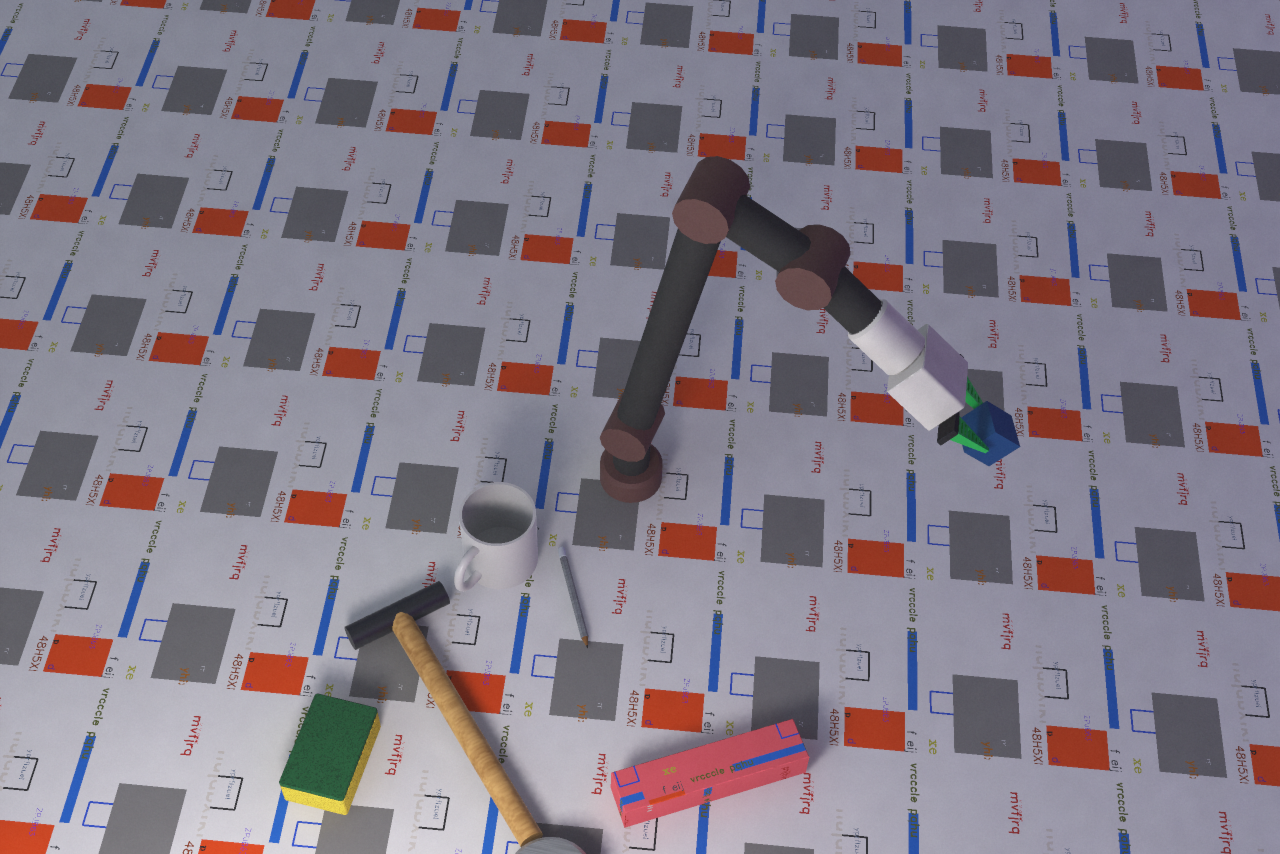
Please estimate how far the pencil near 573,595 lies from the box near 708,772. (in meters) Answer in JSON.

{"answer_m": 0.26}

Let me know the depth of the block near 991,433. (in meters) Answer in JSON.

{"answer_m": 1.57}

Report the depth value at the pencil near 573,595. (in meters) Answer in JSON.

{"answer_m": 1.80}

Need the farther of pixel 1231,338 and the box near 708,772 from the camera. Answer in JSON.

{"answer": "pixel 1231,338"}

